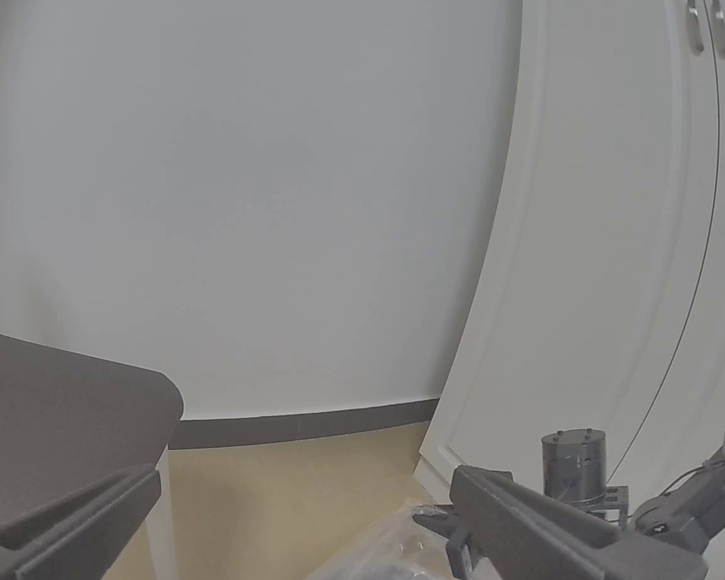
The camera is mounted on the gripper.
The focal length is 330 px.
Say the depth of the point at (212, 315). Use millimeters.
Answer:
About 630 mm from the camera.
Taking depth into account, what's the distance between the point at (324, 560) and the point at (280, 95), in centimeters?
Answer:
About 91.6 cm.
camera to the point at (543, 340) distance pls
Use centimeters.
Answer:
Somewhere near 55.6 cm.
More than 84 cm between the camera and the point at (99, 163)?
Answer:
No.
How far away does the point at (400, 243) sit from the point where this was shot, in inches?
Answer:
Depth: 32.5 in.
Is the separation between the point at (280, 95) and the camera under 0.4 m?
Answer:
No.
